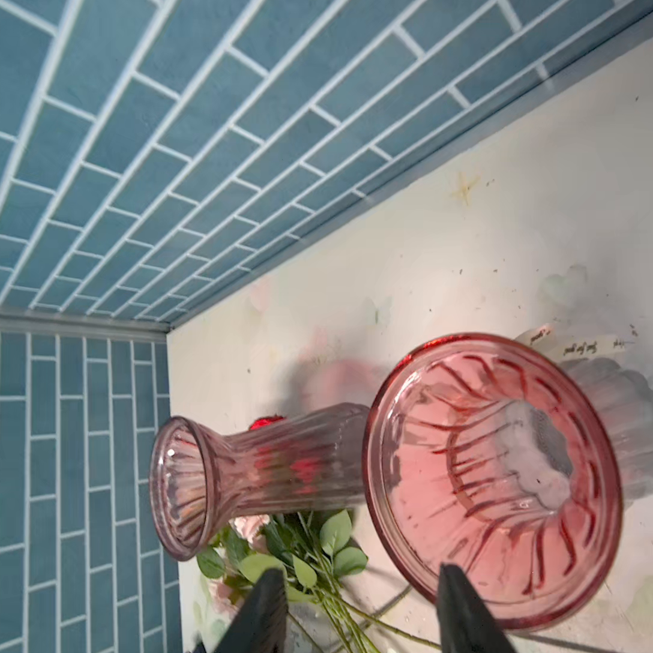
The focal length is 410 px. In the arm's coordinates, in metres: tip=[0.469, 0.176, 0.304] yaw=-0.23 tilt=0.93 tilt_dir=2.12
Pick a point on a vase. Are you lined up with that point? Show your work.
Vase: pixel (288, 466)
Spot straight below the gripper: (615, 470)
Offset right in the image ≈ -0.212 m
Offset up in the image ≈ -0.001 m
Image right, in the arm's axes = (cos(yaw), sin(yaw)) = (cos(-0.23), sin(-0.23)) = (0.974, -0.228)
Image up, in the arm's axes = (-sin(yaw), cos(yaw)) = (0.228, 0.974)
Move = offset right × image right + offset up × image up = -0.212 × (0.974, -0.228) + (-0.001) × (0.228, 0.974) = (-0.207, 0.047) m
New position = tip + move = (0.469, 0.176) + (-0.207, 0.047) = (0.262, 0.223) m
Distance to move = √((-0.207)² + 0.047²) = 0.212 m
Lined up (within 0.02 m)? 0.212 ≥ 0.02, so no
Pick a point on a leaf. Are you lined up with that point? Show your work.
Leaf: pixel (352, 558)
Spot straight below the gripper: (615, 470)
Offset right in the image ≈ -0.257 m
Offset up in the image ≈ -0.107 m
Image right, in the arm's axes = (cos(yaw), sin(yaw)) = (cos(-0.23), sin(-0.23)) = (0.974, -0.228)
Image up, in the arm's axes = (-sin(yaw), cos(yaw)) = (0.228, 0.974)
Move = offset right × image right + offset up × image up = -0.257 × (0.974, -0.228) + (-0.107) × (0.228, 0.974) = (-0.275, -0.046) m
New position = tip + move = (0.469, 0.176) + (-0.275, -0.046) = (0.194, 0.130) m
Distance to move = √((-0.275)² + (-0.046)²) = 0.279 m
Lined up (within 0.02 m)? 0.279 ≥ 0.02, so no
